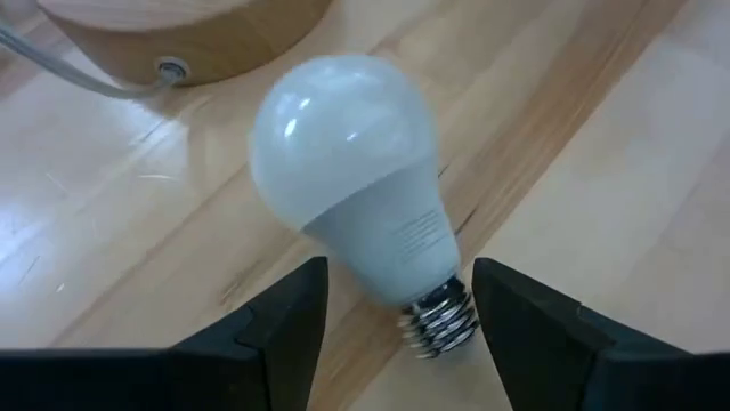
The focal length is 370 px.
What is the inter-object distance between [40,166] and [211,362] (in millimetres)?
162

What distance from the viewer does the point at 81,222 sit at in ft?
0.456

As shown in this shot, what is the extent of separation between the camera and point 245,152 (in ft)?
0.484

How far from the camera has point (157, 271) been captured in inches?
5.18

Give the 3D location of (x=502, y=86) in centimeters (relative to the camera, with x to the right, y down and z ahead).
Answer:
(5.7, -5.2, 15.6)

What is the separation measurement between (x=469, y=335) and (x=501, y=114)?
89 millimetres

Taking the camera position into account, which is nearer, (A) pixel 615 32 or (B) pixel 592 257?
(B) pixel 592 257

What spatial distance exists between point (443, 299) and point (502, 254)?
0.117 ft

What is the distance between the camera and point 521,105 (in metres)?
0.152

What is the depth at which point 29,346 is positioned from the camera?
124mm

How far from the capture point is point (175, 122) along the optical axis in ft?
0.503

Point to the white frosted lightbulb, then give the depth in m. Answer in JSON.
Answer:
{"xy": [347, 160], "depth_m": 0.097}

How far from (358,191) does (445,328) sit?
4.8cm

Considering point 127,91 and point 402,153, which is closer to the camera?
point 402,153

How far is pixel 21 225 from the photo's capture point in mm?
139

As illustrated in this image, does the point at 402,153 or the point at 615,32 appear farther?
the point at 615,32

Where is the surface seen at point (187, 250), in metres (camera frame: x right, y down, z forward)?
(-0.066, 0.015, 0.134)

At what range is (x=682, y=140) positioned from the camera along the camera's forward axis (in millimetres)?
144
